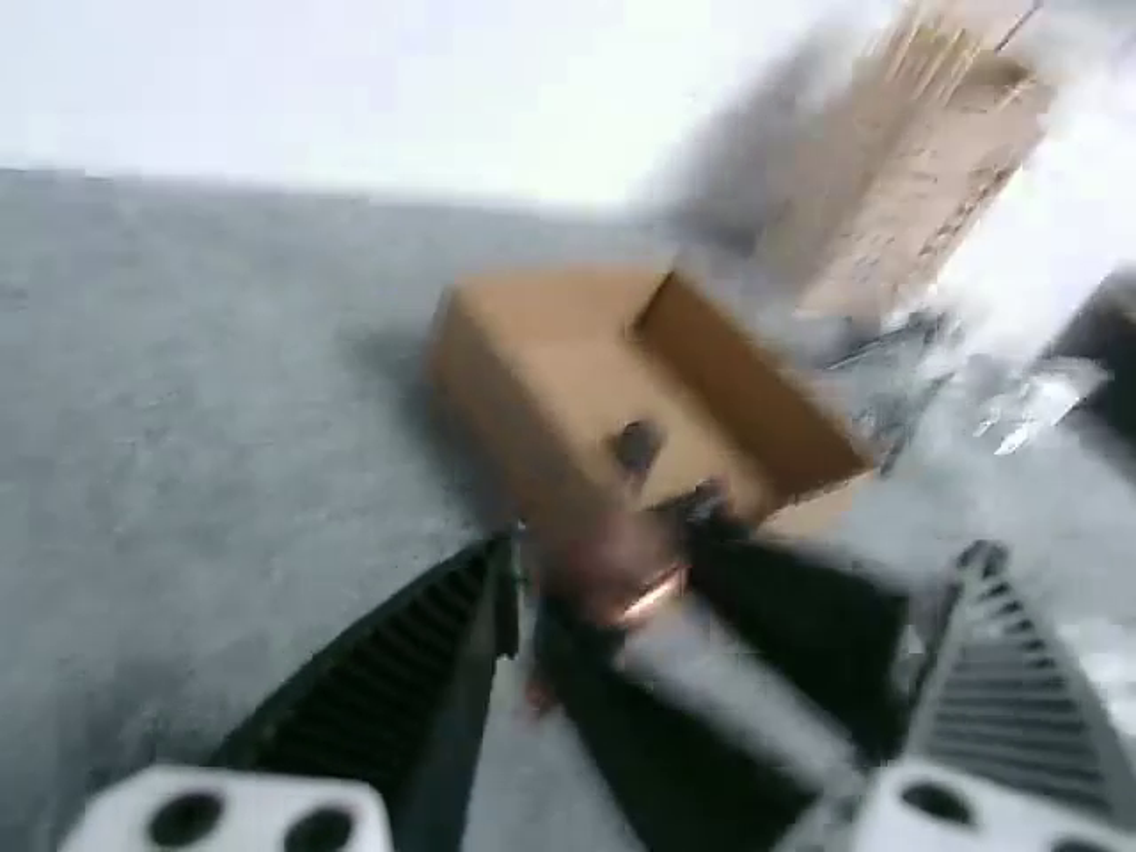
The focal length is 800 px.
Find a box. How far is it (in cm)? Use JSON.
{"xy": [551, 359], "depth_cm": 41.4}
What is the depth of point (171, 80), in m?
0.380
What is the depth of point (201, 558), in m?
0.262
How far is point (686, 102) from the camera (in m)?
0.556
